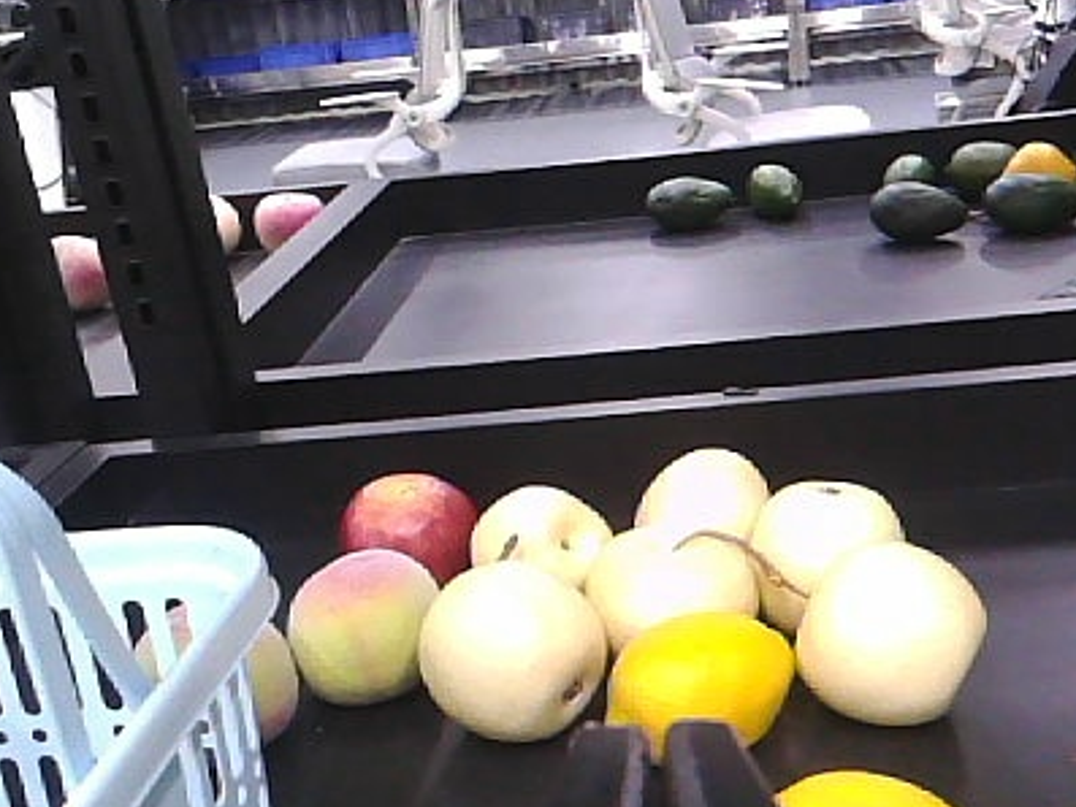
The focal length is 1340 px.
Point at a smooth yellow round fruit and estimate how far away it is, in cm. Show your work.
Location: (700, 664)
Endpoints: (608, 683), (790, 683)
Size in the image = 790 - 608 = 182 px
Physical size ≈ 8.0 cm
Distance from the camera = focal length · physical size / size in the image = 1340 · 8.0 / 182 = 58.9 cm
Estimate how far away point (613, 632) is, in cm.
63.0
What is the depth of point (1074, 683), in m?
0.624
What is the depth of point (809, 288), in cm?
125.8
